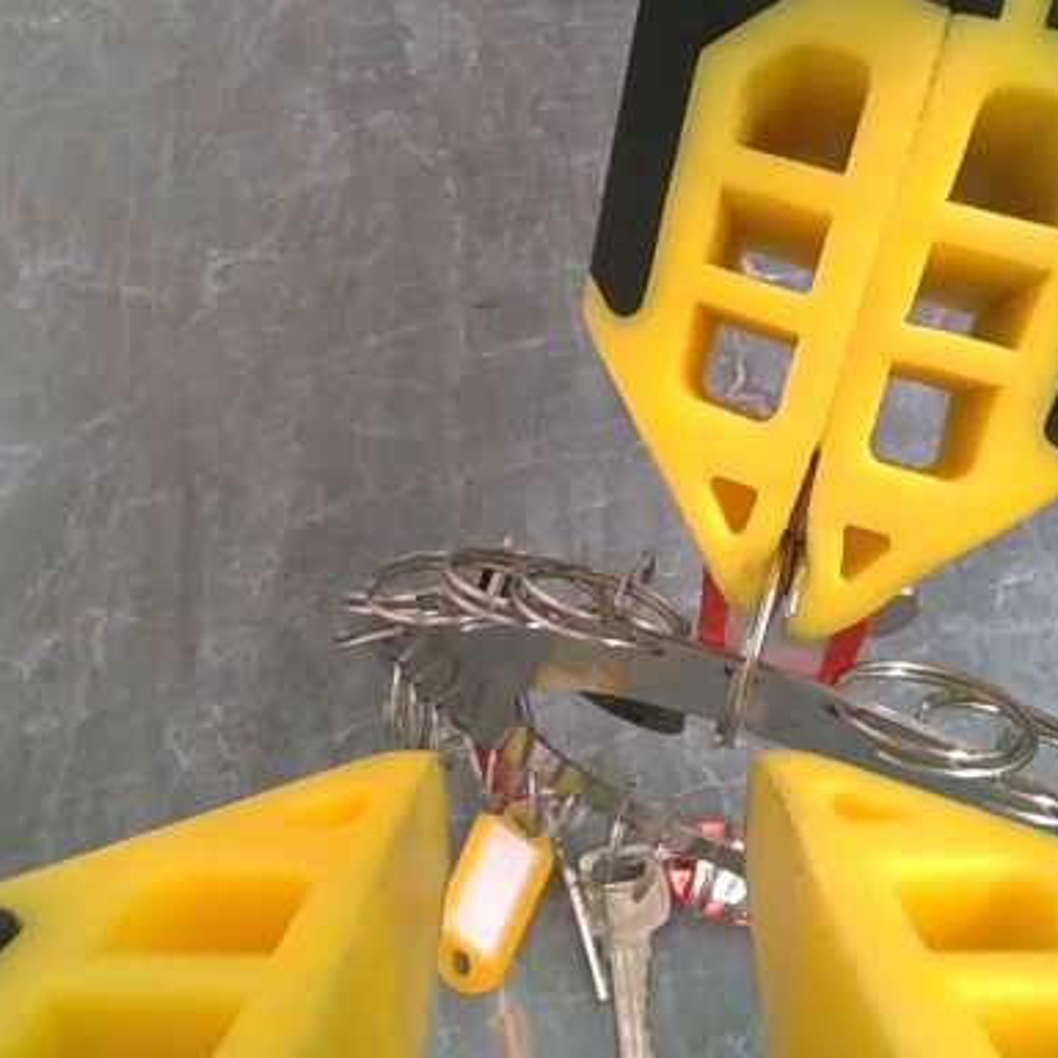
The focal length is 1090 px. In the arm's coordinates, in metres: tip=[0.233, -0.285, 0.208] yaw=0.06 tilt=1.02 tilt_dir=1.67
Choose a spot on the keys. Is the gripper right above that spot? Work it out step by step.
Keys: pixel (640, 927)
Where the gripper would land: (666, 985)
Error right in the picture: about -0.005 m
Error up in the picture: about 0.013 m
Picture right, in the arm's axes = (cos(yaw), sin(yaw)) = (cos(0.06), sin(0.06)) = (0.998, 0.060)
Picture up, in the arm's axes = (-sin(yaw), cos(yaw)) = (-0.060, 0.998)
Move = error right * picture right + error up * picture up = -0.005 * (0.998, 0.060) + 0.013 * (-0.060, 0.998) = (-0.006, 0.013) m
Goal = tip + move = (0.233, -0.285) + (-0.006, 0.013) = (0.227, -0.272) m
Distance to move = sqrt((-0.006)^2 + 0.013^2) = 0.014 m
Lined up (within 0.02 m)? 0.014 < 0.02, so yes
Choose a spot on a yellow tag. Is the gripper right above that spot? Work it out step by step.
Yellow tag: pixel (489, 894)
Where the gripper would land: (666, 985)
Error right in the picture: about -0.040 m
Error up in the picture: about 0.018 m
Picture right, in the arm's axes = (cos(yaw), sin(yaw)) = (cos(0.06), sin(0.06)) = (0.998, 0.060)
Picture up, in the arm's axes = (-sin(yaw), cos(yaw)) = (-0.060, 0.998)
Move = error right * picture right + error up * picture up = -0.040 * (0.998, 0.060) + 0.018 * (-0.060, 0.998) = (-0.041, 0.016) m
Goal = tip + move = (0.233, -0.285) + (-0.041, 0.016) = (0.192, -0.269) m
Distance to move = sqrt((-0.041)^2 + 0.016^2) = 0.044 m
Lined up (within 0.02 m)? 0.044 >= 0.02, so no
